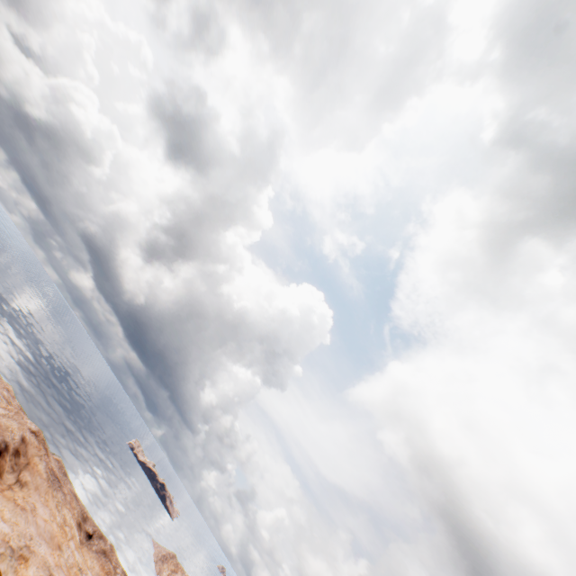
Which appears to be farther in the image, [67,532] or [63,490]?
[63,490]

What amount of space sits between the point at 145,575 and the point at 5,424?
260 feet

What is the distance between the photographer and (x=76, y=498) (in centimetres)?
3641

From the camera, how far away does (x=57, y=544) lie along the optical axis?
25188mm

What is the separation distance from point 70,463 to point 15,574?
6495 cm

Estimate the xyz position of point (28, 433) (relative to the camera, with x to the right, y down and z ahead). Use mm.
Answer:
(-24286, 13595, 26938)

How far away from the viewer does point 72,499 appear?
33.9 metres

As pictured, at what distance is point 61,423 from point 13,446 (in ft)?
233

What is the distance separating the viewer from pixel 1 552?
61.2 ft

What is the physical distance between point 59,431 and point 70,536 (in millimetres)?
60511

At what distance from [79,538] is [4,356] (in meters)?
56.8

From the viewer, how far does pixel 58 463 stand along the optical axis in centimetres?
3444

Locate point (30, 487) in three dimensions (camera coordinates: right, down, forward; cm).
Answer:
(-2273, 1758, 2539)

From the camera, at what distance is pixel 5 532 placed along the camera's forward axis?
19672 millimetres

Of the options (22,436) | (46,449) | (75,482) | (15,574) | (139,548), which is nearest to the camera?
(15,574)

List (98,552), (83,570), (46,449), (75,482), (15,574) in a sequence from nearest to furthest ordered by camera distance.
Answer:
(15,574)
(83,570)
(46,449)
(98,552)
(75,482)

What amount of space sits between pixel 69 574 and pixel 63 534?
3633 mm

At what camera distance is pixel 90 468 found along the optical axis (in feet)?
261

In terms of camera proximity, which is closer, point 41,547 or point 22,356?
point 41,547

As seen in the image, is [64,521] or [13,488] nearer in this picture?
[13,488]

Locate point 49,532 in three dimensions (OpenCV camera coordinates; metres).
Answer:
(-20.56, 21.03, 24.78)

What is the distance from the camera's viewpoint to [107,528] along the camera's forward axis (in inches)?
2650

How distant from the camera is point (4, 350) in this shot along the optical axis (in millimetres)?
71188
